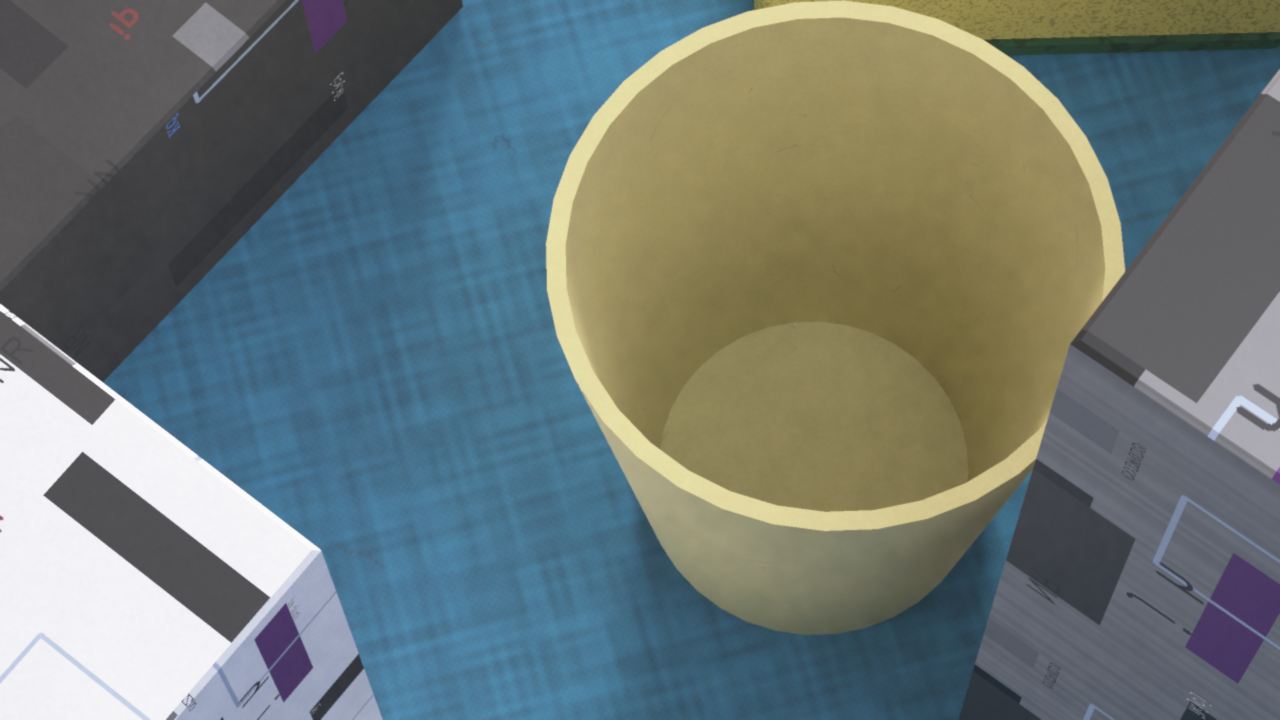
Find out if the surface at 937,268 is farther than 0.32 m from the camera
Yes or no?
=> yes
Find out if the surface at 1206,102 is farther than 1 m from the camera
Yes or no?
=> no
Find out if the surface at 70,594 is farther than 0.2 m from the camera
Yes or no?
=> yes
Find out if the cup at 826,298 is farther than 0.33 m from the camera
Yes or no?
=> yes
Find out if the surface at 428,33 is farther than 1 m from the camera
Yes or no?
=> no
Find out if the surface at 624,66 is farther than 1 m from the camera
Yes or no?
=> no
